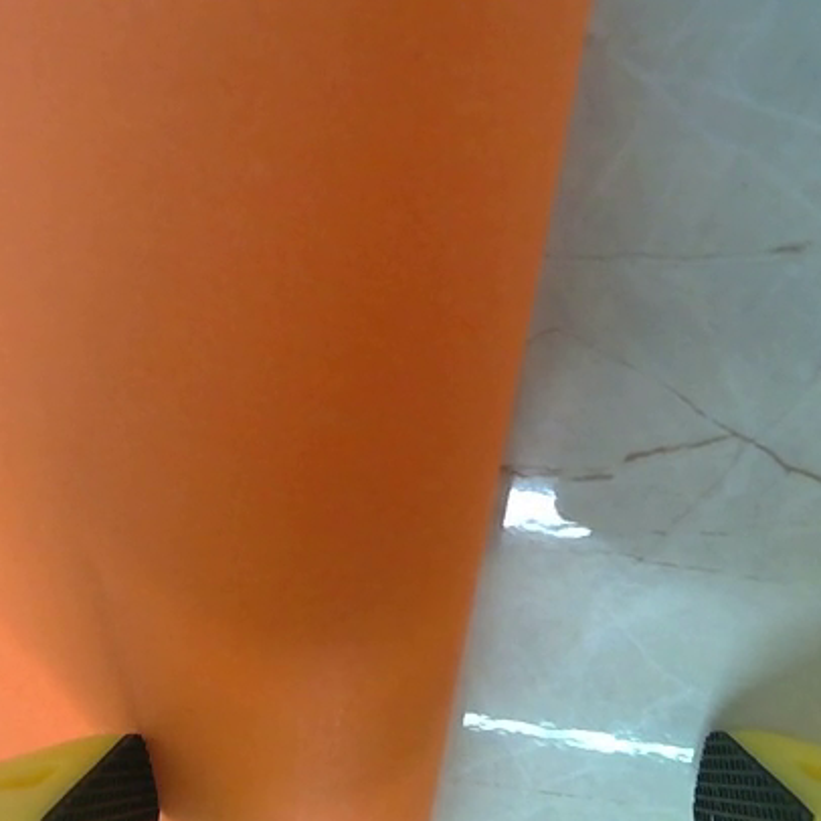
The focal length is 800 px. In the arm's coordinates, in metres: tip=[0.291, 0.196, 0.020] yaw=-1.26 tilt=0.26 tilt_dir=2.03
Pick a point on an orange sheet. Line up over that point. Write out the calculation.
Orange sheet: pixel (166, 267)
Spot straight below the gripper: (435, 735)
Error right in the picture ~ -0.025 m
Error up in the picture ~ 0.057 m
Picture right, in the arm's axes = (cos(yaw), sin(yaw)) = (cos(-1.26), sin(-1.26)) = (0.306, -0.952)
Picture up, in the arm's axes = (-sin(yaw), cos(yaw)) = (0.952, 0.306)
Move = error right * picture right + error up * picture up = -0.025 * (0.306, -0.952) + 0.057 * (0.952, 0.306) = (0.047, 0.041) m
Target = tip + move = (0.291, 0.196) + (0.047, 0.041) = (0.338, 0.237) m
Distance to move = sqrt(0.047**2 + 0.041**2) = 0.062 m
Already lined up (within 0.02 m)? 0.062 >= 0.02, so no
